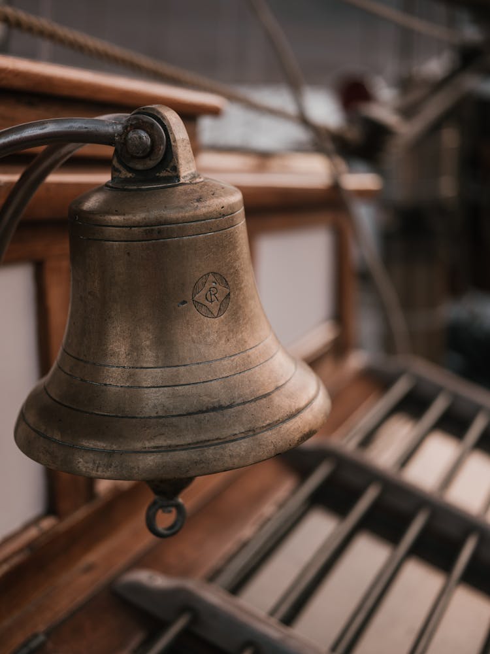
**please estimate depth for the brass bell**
approx. 70 cm

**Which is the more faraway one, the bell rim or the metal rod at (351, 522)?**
the metal rod

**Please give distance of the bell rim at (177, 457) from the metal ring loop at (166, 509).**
approx. 9 cm

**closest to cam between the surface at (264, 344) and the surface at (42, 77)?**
the surface at (264, 344)

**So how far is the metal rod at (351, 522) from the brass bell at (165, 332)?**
approx. 65 cm

